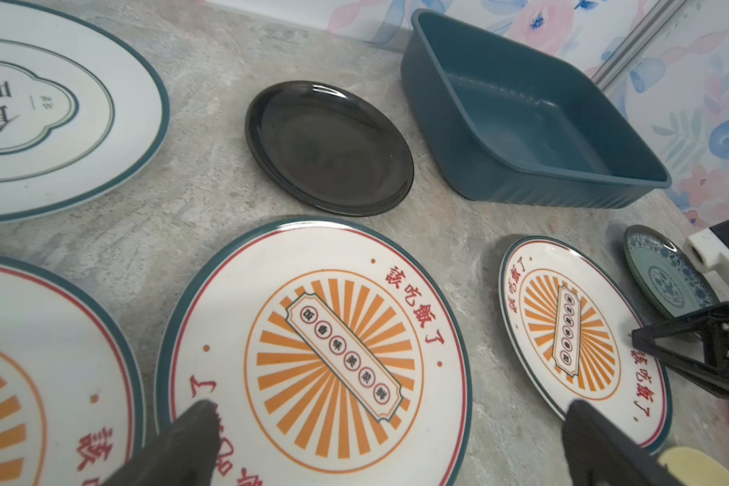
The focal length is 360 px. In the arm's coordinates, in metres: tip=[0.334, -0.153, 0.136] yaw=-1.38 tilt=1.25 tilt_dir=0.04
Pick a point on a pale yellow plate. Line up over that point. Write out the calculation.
Pale yellow plate: at (690, 465)
Spot straight below the gripper: (295, 484)
Gap right in the image ≈ 0.315 m
Gap up in the image ≈ 0.025 m
Image right, in the arm's axes = (cos(yaw), sin(yaw)) = (cos(-1.38), sin(-1.38)) = (0.190, -0.982)
Image up, in the arm's axes = (-sin(yaw), cos(yaw)) = (0.982, 0.190)
Move = gap right × image right + gap up × image up = 0.315 × (0.190, -0.982) + 0.025 × (0.982, 0.190) = (0.084, -0.305) m
Goal = tip + move = (0.334, -0.153) + (0.084, -0.305) = (0.418, -0.458) m
Distance to move = √(0.084² + (-0.305)²) = 0.316 m
Lined up before the move (within 0.02 m)? 0.316 ≥ 0.02, so no
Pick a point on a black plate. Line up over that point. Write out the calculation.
Black plate: at (330, 149)
Spot straight below the gripper: (295, 484)
Gap right in the image ≈ -0.012 m, after correcting for the viewing angle (in raw pixels, the point is right of the landing spot)
Gap up in the image ≈ 0.232 m
Image right, in the arm's axes = (cos(yaw), sin(yaw)) = (cos(-1.38), sin(-1.38)) = (0.190, -0.982)
Image up, in the arm's axes = (-sin(yaw), cos(yaw)) = (0.982, 0.190)
Move = gap right × image right + gap up × image up = -0.012 × (0.190, -0.982) + 0.232 × (0.982, 0.190) = (0.226, 0.056) m
Goal = tip + move = (0.334, -0.153) + (0.226, 0.056) = (0.560, -0.097) m
Distance to move = √(0.226² + 0.056²) = 0.233 m
Lined up before the move (within 0.02 m)? 0.233 ≥ 0.02, so no
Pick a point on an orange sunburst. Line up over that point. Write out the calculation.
Orange sunburst: at (597, 379)
Spot straight below the gripper: (295, 484)
Gap right in the image ≈ 0.246 m
Gap up in the image ≈ 0.080 m
Image right, in the arm's axes = (cos(yaw), sin(yaw)) = (cos(-1.38), sin(-1.38)) = (0.190, -0.982)
Image up, in the arm's axes = (-sin(yaw), cos(yaw)) = (0.982, 0.190)
Move = gap right × image right + gap up × image up = 0.246 × (0.190, -0.982) + 0.080 × (0.982, 0.190) = (0.125, -0.226) m
Goal = tip + move = (0.334, -0.153) + (0.125, -0.226) = (0.459, -0.379) m
Distance to move = √(0.125² + (-0.226)²) = 0.258 m
Lined up before the move (within 0.02 m)? 0.258 ≥ 0.02, so no
